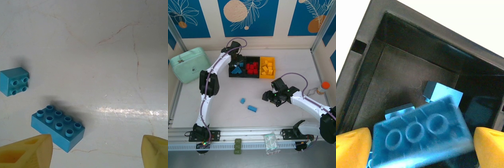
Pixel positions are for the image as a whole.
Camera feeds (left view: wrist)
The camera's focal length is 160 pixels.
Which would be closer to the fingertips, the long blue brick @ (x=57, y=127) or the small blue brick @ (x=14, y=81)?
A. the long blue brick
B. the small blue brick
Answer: A
